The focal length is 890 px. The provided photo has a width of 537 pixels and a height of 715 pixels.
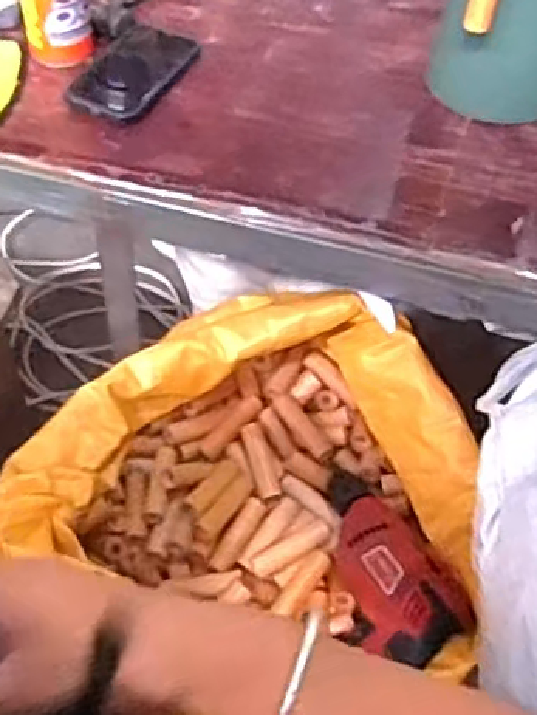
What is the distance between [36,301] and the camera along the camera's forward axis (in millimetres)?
1564

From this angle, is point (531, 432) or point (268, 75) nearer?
point (531, 432)

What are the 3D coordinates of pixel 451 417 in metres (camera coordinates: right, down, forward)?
(0.169, 0.055, 0.839)

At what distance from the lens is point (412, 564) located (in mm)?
781

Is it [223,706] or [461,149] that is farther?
[461,149]

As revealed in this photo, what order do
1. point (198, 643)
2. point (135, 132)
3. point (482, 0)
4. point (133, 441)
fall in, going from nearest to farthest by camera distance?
1. point (198, 643)
2. point (482, 0)
3. point (135, 132)
4. point (133, 441)

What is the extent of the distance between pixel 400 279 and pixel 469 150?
15.6cm

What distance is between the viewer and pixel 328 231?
736 millimetres

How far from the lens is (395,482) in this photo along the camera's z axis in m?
0.900

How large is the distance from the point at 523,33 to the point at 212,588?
590 mm

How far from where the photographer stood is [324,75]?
88.4 cm

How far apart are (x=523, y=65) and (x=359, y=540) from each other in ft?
1.490

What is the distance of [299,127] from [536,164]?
0.712 ft

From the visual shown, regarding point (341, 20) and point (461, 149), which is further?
point (341, 20)

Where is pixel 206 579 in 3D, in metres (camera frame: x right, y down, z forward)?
(-0.061, 0.216, 0.882)

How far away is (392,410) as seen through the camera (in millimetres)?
867

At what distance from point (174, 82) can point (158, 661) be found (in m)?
0.647

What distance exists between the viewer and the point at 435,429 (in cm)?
84.3

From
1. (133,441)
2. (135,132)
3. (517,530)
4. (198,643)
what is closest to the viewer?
(198,643)

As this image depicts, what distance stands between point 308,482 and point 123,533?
192 millimetres

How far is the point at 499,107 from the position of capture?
827mm

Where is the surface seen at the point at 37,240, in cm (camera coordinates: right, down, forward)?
(-43.4, -22.0, 164.1)

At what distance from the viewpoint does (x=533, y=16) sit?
2.513 feet
